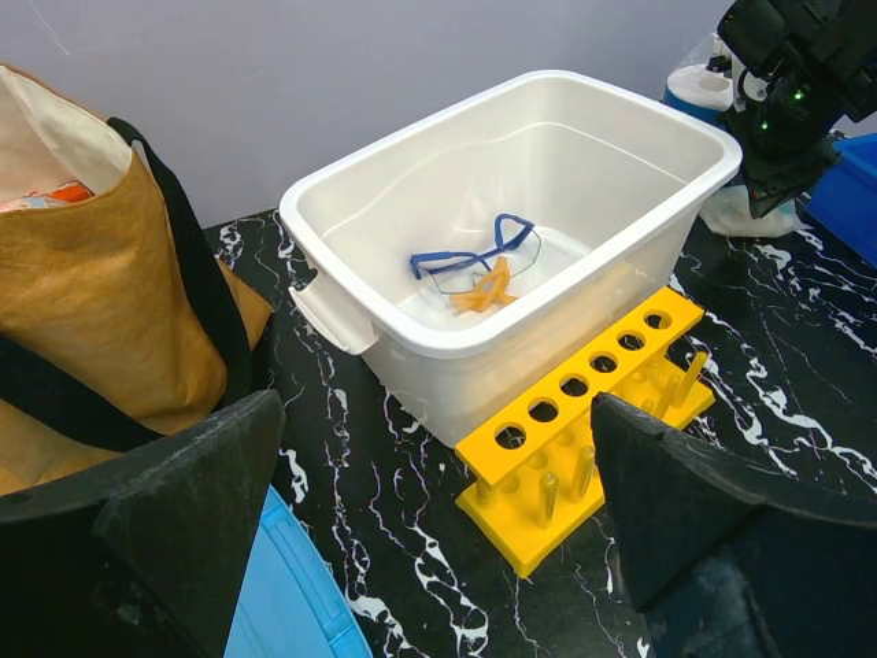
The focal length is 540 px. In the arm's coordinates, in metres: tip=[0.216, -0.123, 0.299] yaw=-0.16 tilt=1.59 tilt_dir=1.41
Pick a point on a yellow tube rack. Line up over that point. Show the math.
Yellow tube rack: at (550, 485)
Going straight down, the gripper lands at: (472, 639)
Gap right in the image: about 0.056 m
Gap up in the image: about 0.072 m
Image right, in the arm's axes = (cos(yaw), sin(yaw)) = (cos(-0.16), sin(-0.16)) = (0.987, -0.159)
Image up, in the arm's axes = (-sin(yaw), cos(yaw)) = (0.159, 0.987)
Move = gap right * image right + gap up * image up = 0.056 * (0.987, -0.159) + 0.072 * (0.159, 0.987) = (0.067, 0.062) m
Target = tip + move = (0.216, -0.123) + (0.067, 0.062) = (0.283, -0.061) m
Distance to move = sqrt(0.067^2 + 0.062^2) = 0.091 m
Lined up before the move (within 0.02 m)? 0.091 >= 0.02, so no
